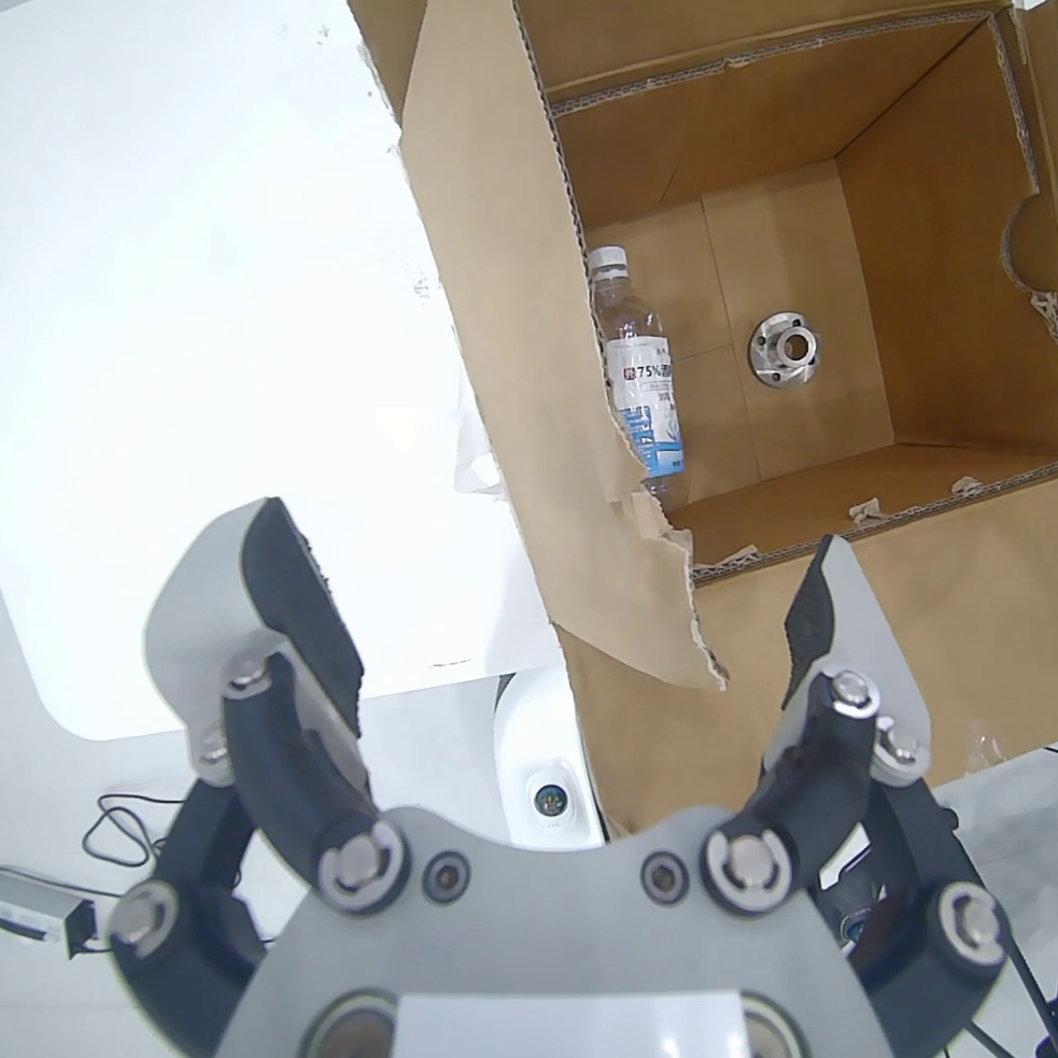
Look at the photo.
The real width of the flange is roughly 5.2cm.
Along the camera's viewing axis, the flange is 38.9cm out.
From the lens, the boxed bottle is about 33.3cm away.
